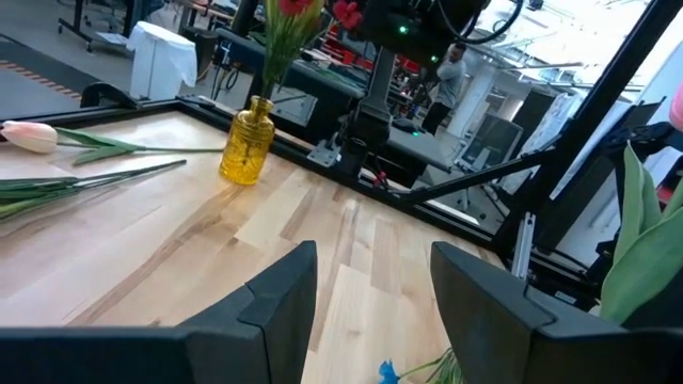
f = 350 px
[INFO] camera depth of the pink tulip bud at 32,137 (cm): 37
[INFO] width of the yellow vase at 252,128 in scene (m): 0.06
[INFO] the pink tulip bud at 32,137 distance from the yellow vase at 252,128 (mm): 245
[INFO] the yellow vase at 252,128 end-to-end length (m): 0.13
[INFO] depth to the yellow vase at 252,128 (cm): 50
